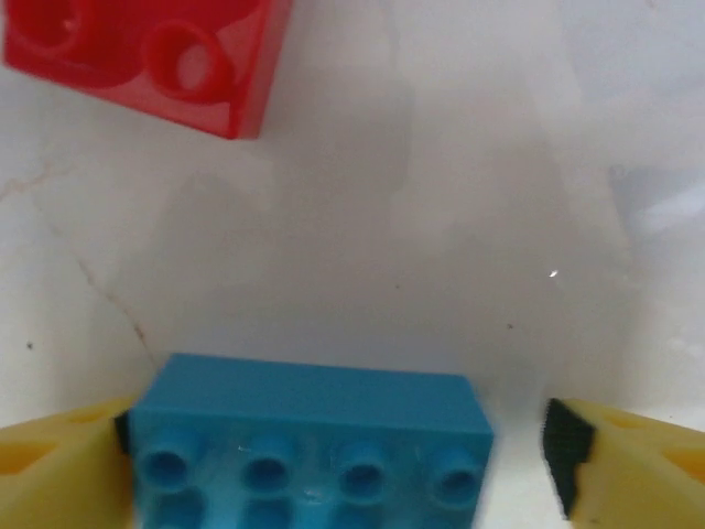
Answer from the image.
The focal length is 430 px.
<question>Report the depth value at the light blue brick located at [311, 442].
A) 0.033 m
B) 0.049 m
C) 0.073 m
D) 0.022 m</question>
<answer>C</answer>
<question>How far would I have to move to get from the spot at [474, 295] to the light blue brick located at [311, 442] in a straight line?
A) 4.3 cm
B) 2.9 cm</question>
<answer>A</answer>
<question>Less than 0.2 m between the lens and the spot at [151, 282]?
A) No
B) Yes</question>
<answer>B</answer>
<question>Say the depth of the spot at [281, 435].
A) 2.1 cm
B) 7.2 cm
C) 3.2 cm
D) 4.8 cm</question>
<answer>B</answer>
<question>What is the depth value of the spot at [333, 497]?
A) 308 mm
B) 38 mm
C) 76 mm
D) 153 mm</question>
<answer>C</answer>
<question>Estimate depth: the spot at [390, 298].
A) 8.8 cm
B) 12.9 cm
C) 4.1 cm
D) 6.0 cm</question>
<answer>A</answer>
